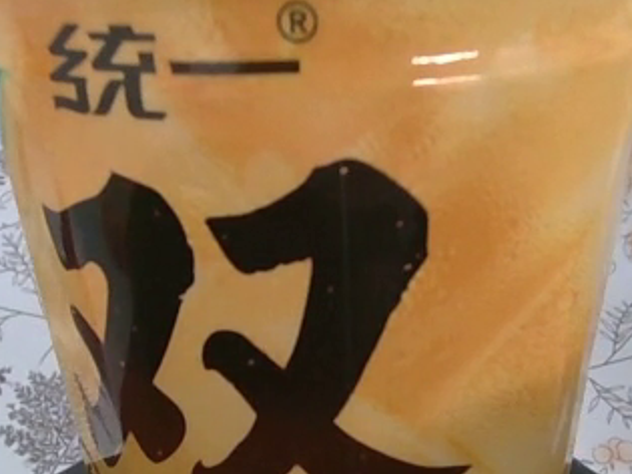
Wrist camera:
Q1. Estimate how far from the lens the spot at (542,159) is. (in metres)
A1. 0.065 m.

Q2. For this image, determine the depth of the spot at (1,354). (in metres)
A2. 0.362 m.

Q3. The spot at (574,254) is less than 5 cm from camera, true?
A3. No.

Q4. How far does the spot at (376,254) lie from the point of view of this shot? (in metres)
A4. 0.064 m.

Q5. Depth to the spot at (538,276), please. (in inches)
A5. 2.7 in.

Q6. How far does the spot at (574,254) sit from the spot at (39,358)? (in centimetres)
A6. 33.1 cm.

